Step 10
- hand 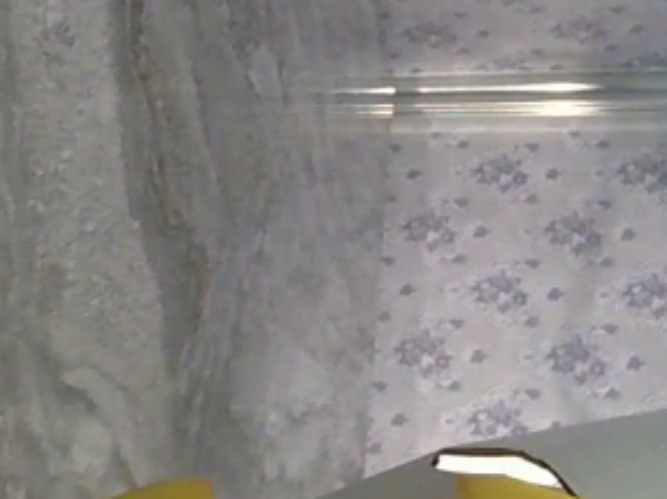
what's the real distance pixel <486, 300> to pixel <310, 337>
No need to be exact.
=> Close to 348 millimeters.
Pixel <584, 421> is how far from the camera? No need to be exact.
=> Somewhere near 763 millimeters.
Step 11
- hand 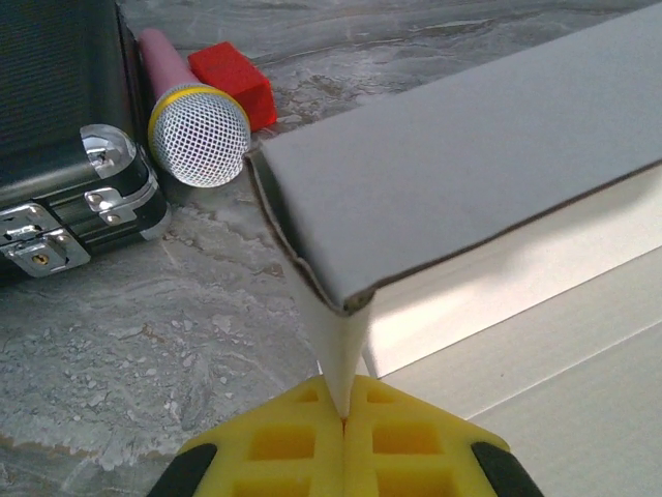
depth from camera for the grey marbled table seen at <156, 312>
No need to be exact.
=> Around 186 millimeters.
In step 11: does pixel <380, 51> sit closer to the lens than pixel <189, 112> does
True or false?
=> False.
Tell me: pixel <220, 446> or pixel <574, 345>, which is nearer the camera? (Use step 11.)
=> Pixel <220, 446>, by the look of it.
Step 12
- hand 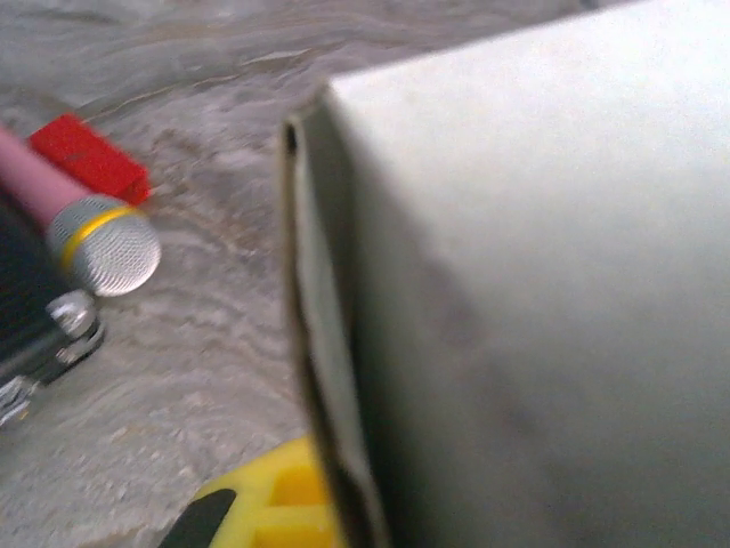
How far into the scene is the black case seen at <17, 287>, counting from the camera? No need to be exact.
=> It's roughly 197 millimeters from the lens.
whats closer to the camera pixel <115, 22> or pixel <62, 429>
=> Pixel <62, 429> is closer to the camera.
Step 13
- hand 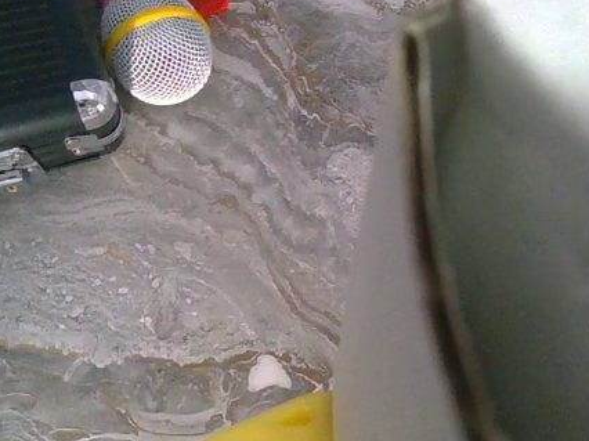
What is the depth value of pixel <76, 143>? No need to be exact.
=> I'd estimate 241 millimeters.
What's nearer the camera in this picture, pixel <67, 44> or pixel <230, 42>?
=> I'd say pixel <67, 44>.
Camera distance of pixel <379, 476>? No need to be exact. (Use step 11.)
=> 56 millimeters or so.
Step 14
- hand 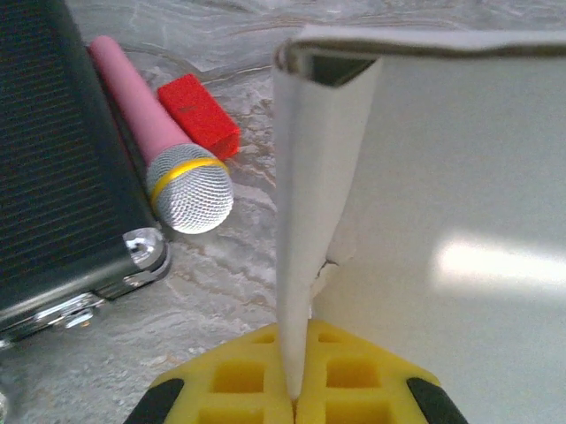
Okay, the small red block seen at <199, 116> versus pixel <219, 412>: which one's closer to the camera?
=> Pixel <219, 412> is closest.
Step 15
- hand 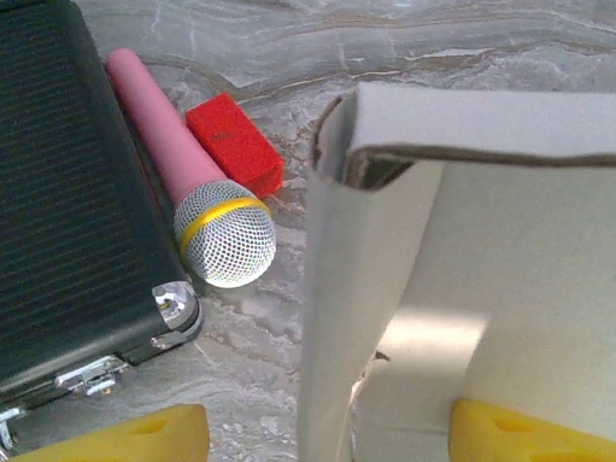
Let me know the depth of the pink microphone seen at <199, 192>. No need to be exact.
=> About 241 millimeters from the camera.
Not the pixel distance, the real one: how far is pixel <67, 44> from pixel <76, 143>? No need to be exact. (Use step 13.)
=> It comes to 41 millimeters.
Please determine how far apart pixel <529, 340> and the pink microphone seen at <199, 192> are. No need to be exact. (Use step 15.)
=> The distance is about 191 millimeters.
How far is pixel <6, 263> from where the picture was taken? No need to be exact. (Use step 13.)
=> Estimated at 265 millimeters.
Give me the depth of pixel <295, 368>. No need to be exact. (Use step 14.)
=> 65 millimeters.
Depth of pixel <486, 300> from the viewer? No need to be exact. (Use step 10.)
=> 816 millimeters or so.
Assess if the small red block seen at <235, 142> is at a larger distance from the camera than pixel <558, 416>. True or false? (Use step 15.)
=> True.
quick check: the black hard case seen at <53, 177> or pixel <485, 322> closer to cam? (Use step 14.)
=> That's pixel <485, 322>.
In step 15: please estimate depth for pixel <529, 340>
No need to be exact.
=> Depth: 77 millimeters.
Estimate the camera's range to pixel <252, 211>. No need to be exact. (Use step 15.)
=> I'd estimate 239 millimeters.
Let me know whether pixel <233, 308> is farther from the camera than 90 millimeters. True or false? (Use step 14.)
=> True.
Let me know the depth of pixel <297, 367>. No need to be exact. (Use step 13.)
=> Looks like 278 millimeters.
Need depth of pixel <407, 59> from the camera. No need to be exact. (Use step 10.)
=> That's 841 millimeters.
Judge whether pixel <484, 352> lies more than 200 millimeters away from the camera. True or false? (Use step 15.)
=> False.
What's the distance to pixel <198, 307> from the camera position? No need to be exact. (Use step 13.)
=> Maybe 276 millimeters.
